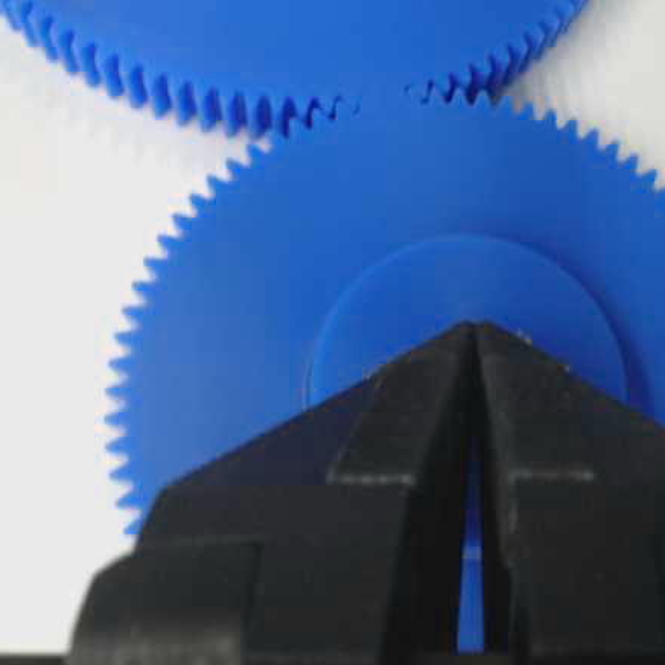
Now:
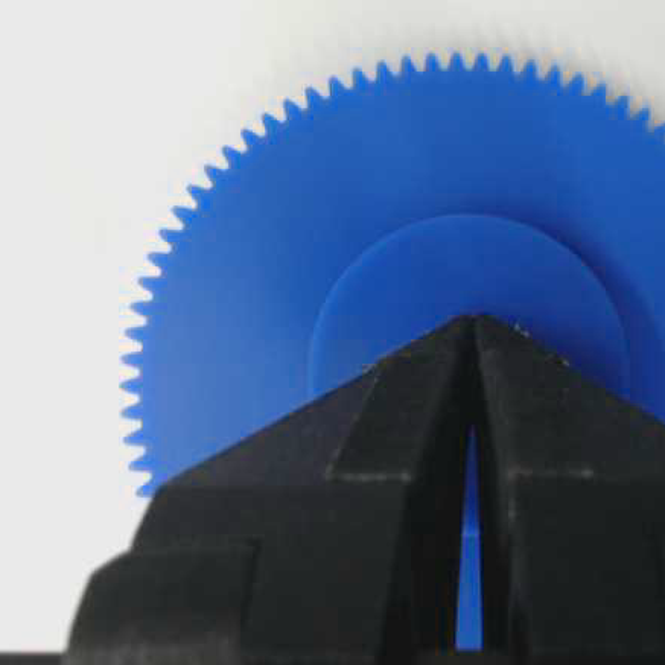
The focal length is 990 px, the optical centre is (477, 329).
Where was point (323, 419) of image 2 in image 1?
on the gripper
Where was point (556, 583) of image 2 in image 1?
on the gripper
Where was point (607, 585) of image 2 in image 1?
on the gripper
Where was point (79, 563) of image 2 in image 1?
out of view
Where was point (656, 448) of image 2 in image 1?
on the gripper
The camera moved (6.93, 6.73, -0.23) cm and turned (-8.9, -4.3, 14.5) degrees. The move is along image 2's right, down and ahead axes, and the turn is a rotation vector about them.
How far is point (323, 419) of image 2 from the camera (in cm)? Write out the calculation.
Match in image 1: it moves with the camera, so can't triangulate
Depth by eye ≈ 10.3 cm
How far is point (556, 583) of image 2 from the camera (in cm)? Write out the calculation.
Match in image 1: it moves with the camera, so can't triangulate
Depth by eye ≈ 7.0 cm
